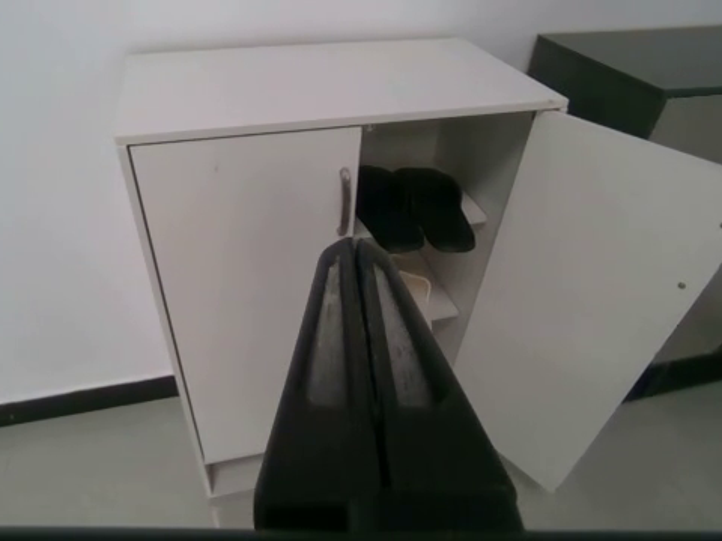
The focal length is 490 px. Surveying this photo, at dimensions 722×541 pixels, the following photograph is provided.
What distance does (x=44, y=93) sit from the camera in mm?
610

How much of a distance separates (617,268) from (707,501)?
0.774m

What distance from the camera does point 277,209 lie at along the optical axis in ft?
1.716

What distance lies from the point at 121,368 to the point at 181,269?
1.790 ft

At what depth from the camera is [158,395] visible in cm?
101.4

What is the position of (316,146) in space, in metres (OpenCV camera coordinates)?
(-0.046, -0.124, 0.493)

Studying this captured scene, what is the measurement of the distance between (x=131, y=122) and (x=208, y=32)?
0.865 feet

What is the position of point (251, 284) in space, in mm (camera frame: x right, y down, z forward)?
(-130, 17, 575)

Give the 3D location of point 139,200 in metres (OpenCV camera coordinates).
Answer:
(-0.213, -0.067, 0.455)

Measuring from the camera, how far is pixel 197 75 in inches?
21.47

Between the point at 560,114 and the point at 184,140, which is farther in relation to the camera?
the point at 560,114

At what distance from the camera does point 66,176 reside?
2.227ft

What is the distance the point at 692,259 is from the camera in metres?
0.540

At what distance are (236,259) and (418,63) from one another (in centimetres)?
33.5

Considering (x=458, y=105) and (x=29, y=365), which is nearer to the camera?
(x=458, y=105)

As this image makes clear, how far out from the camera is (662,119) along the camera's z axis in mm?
633

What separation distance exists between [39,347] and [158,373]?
0.229m

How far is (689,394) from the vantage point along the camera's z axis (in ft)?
4.012

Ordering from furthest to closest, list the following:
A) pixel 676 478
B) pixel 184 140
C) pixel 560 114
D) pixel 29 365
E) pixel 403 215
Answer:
pixel 676 478, pixel 29 365, pixel 403 215, pixel 560 114, pixel 184 140

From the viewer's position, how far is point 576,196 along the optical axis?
593mm

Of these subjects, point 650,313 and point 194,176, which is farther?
point 650,313

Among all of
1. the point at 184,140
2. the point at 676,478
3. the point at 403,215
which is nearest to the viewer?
the point at 184,140

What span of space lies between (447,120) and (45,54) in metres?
0.577
